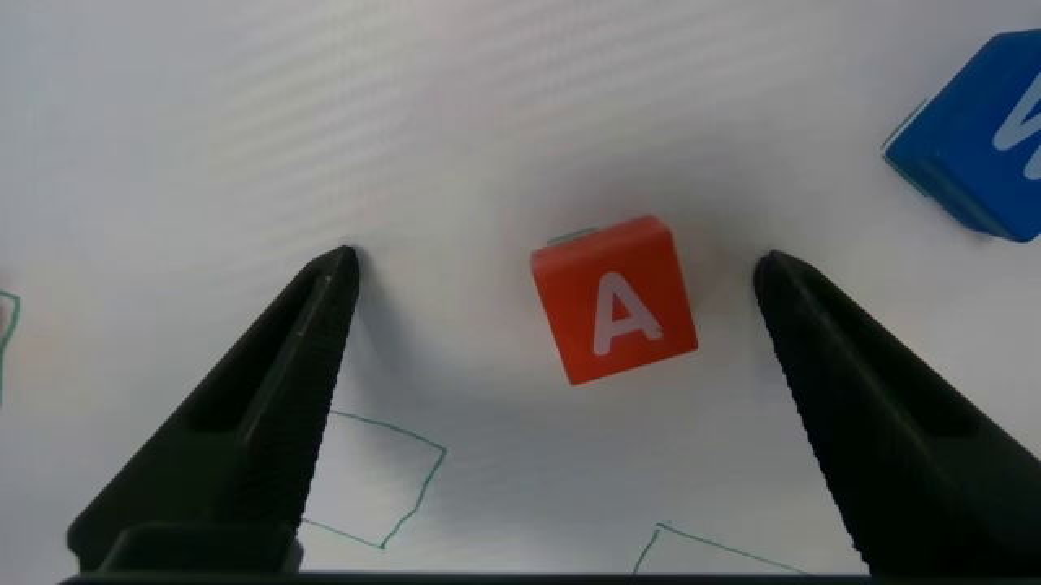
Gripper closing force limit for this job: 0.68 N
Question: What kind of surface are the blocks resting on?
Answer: A plain white surface with green lines

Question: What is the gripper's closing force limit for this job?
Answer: 0.68 N

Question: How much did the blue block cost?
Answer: The photo can't tell us that.

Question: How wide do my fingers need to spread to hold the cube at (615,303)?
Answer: 28 mm.

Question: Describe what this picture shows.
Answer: Two black gripper fingers are open on either side of a red block marked with a white A, with part of a blue lettered block at the right and green outlines drawn on the white surface.

